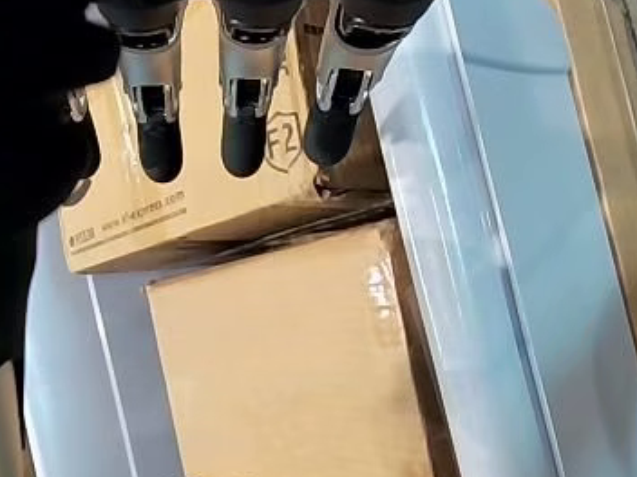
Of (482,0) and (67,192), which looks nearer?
(67,192)

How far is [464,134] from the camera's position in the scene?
19.2 cm

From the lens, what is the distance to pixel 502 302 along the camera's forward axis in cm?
19.1

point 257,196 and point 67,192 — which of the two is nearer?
point 67,192

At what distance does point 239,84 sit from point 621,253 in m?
0.370

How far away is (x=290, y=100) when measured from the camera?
256 mm

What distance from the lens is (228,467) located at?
37.8cm

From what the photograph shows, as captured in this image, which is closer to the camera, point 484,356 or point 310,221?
point 484,356

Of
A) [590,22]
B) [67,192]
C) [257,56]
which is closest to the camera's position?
[67,192]

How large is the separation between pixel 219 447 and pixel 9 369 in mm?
344

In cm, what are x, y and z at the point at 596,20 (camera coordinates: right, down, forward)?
(21.1, -16.8, 50.4)

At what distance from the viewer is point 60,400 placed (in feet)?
1.375

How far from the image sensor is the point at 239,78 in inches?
6.00

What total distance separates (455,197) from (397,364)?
0.391ft

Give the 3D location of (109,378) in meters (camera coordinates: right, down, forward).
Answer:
(-0.171, 0.116, 0.445)

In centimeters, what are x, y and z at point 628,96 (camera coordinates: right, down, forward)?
(24.7, -11.4, 52.9)

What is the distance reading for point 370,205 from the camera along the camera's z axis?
30.1cm

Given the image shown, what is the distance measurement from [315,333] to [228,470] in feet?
0.455

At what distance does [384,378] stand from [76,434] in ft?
0.898

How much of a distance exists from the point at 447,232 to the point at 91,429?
364mm

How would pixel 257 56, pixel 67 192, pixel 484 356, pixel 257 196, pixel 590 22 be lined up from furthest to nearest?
1. pixel 590 22
2. pixel 257 196
3. pixel 484 356
4. pixel 257 56
5. pixel 67 192

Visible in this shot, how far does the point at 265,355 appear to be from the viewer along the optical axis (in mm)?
340

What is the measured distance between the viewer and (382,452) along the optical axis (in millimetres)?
294
